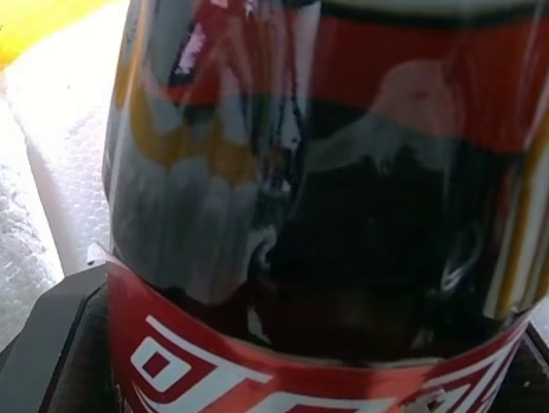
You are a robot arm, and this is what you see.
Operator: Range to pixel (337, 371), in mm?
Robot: It's 54 mm away.
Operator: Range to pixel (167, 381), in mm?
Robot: It's 58 mm away.
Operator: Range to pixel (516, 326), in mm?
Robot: It's 62 mm away.
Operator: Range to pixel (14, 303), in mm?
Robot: It's 96 mm away.
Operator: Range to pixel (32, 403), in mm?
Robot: It's 58 mm away.
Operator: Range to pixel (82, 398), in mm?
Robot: It's 66 mm away.
